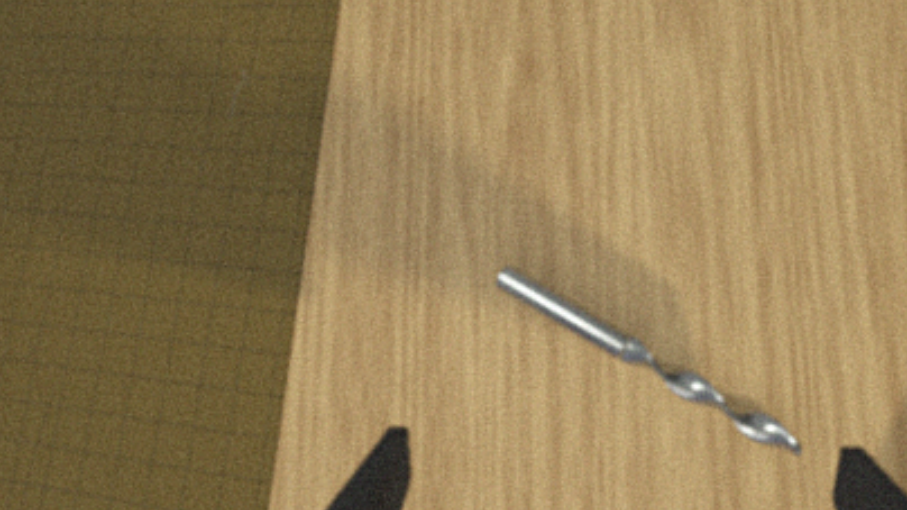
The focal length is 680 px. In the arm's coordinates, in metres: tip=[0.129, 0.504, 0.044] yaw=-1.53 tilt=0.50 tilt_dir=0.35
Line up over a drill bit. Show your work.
Drill bit: pixel (640, 356)
Where the gripper would land: (634, 428)
Offset right in the picture ≈ 0.002 m
Offset up in the picture ≈ 0.016 m
Picture right, in the arm's axes = (cos(yaw), sin(yaw)) = (cos(-1.53), sin(-1.53)) = (0.041, -0.999)
Picture up, in the arm's axes = (-sin(yaw), cos(yaw)) = (0.999, 0.041)
Move = offset right * picture right + offset up * picture up = 0.002 * (0.041, -0.999) + 0.016 * (0.999, 0.041) = (0.016, -0.001) m
New position = tip + move = (0.129, 0.504) + (0.016, -0.001) = (0.145, 0.503) m
Length of the move = sqrt(0.016^2 + (-0.001)^2) = 0.016 m
Lined up already (within 0.02 m)? 0.016 < 0.02, so yes
